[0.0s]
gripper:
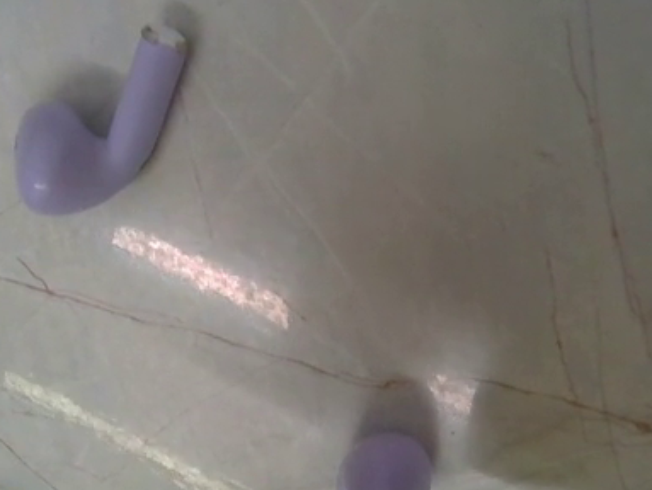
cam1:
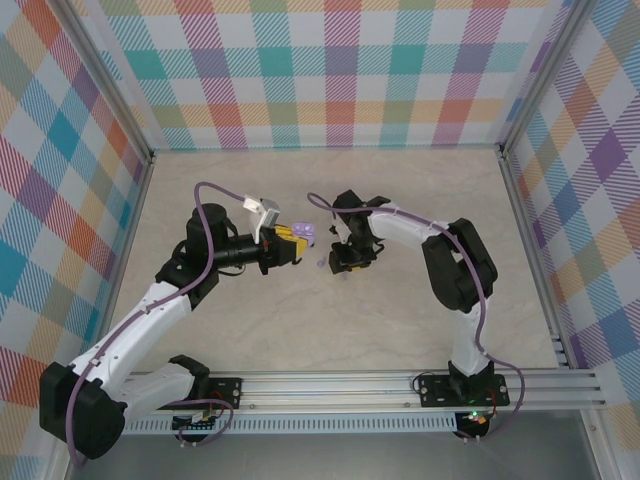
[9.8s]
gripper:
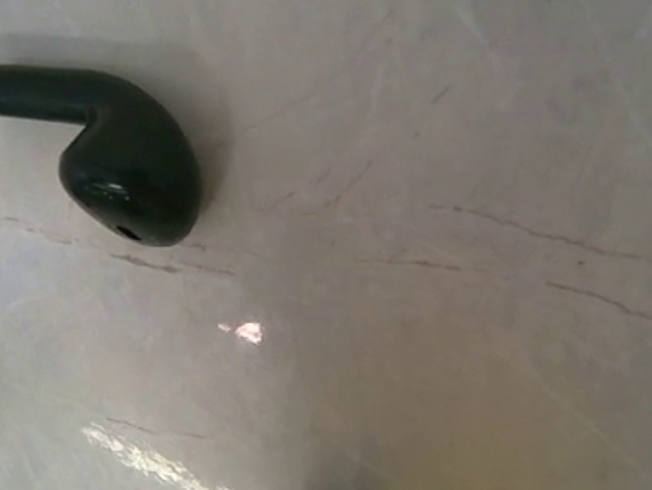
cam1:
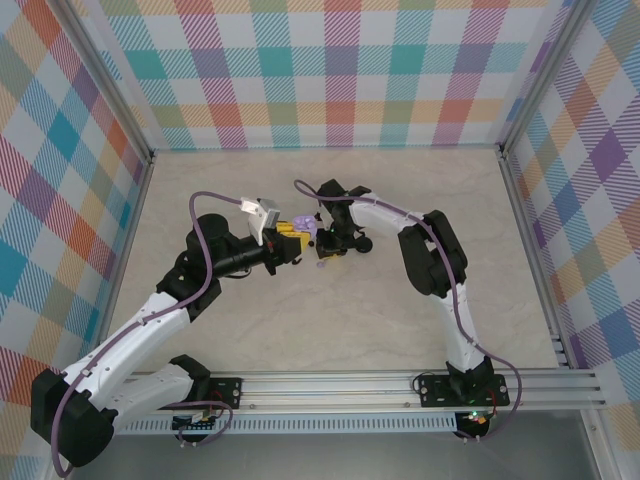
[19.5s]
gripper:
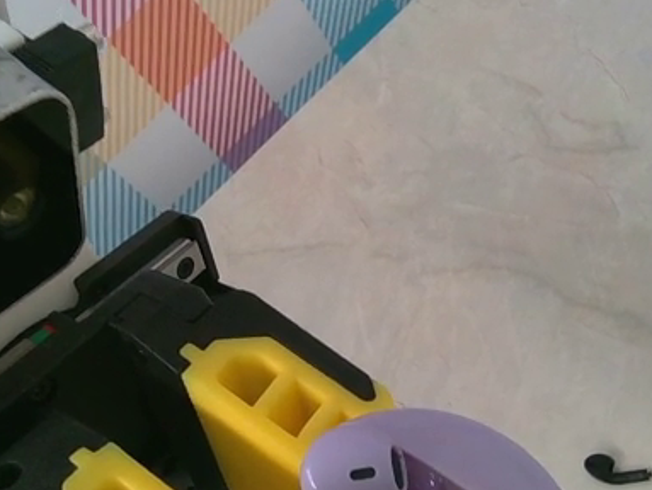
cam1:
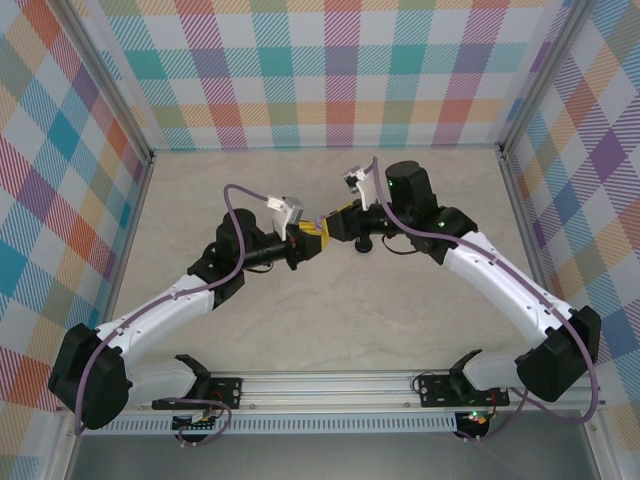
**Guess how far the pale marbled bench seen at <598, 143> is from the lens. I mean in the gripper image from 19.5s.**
Depth: 48.3 cm.

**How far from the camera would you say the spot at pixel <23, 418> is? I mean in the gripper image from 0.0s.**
12.7 cm.

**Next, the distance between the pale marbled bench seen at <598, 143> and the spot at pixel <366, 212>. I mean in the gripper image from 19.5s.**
Estimated: 18.4 cm.

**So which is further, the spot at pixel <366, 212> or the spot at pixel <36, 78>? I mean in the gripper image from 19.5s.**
The spot at pixel <366, 212>.

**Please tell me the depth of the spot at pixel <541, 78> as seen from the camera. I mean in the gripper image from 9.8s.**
The depth is 6.4 cm.

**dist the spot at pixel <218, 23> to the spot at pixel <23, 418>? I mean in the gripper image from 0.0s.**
Straight line: 8.6 cm.

